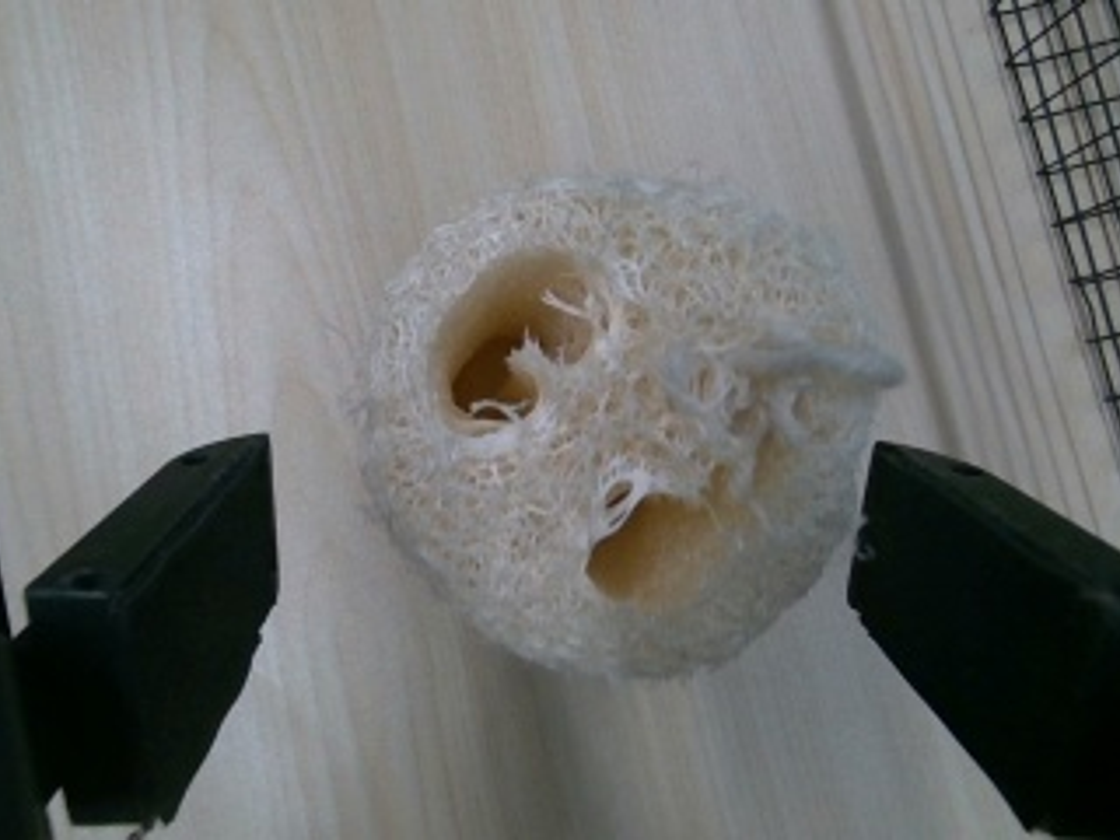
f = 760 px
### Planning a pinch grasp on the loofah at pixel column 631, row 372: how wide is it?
60 mm.

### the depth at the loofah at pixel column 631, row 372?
92 mm.

